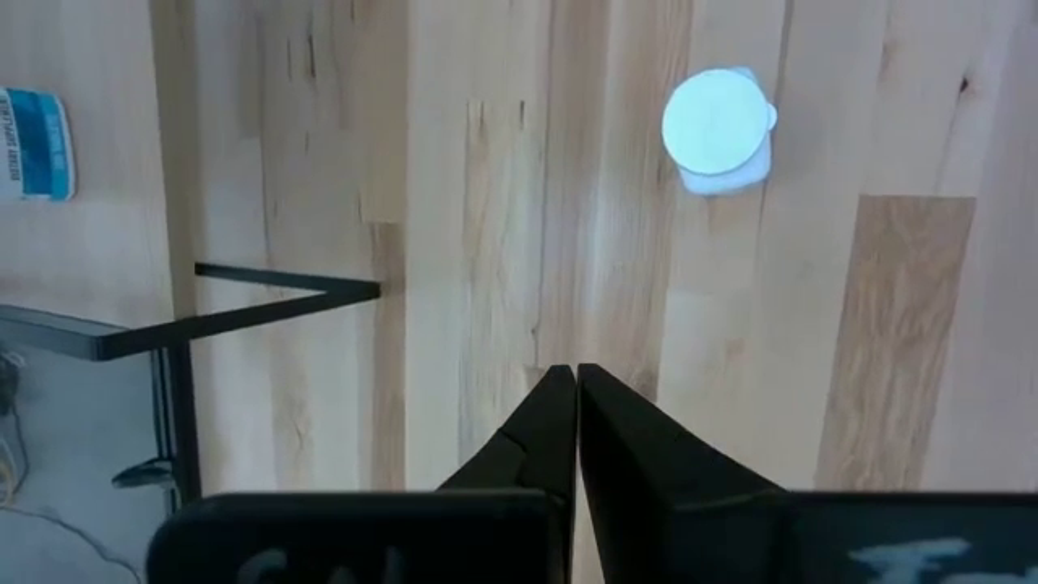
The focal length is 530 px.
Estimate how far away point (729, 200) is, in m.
0.277
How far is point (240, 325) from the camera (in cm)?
26.6
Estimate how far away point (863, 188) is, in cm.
25.2
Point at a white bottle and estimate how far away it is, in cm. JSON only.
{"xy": [719, 114], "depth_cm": 19.5}
